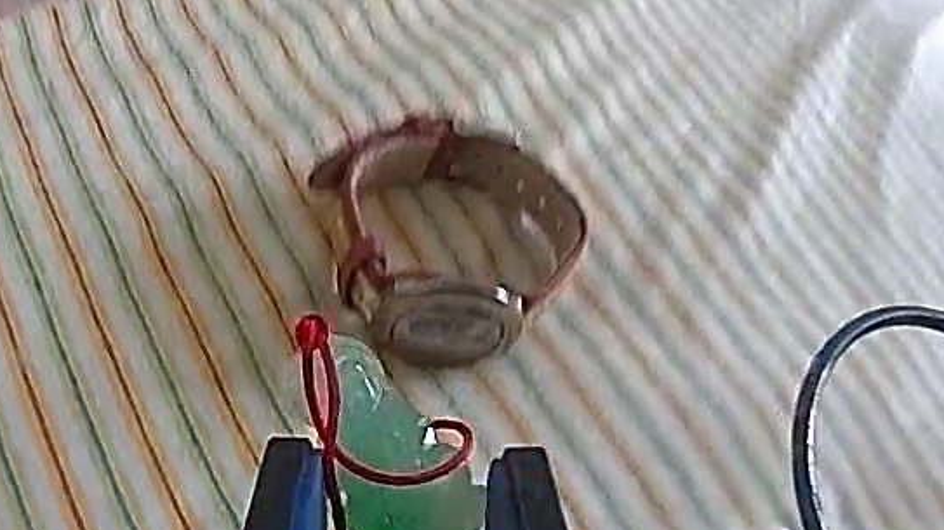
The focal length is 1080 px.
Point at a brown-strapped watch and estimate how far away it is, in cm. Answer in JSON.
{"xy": [437, 320], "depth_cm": 22.9}
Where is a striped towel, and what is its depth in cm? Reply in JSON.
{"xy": [30, 249], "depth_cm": 23.3}
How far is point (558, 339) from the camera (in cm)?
24.8
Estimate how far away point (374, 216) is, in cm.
25.7
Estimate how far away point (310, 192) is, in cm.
25.9
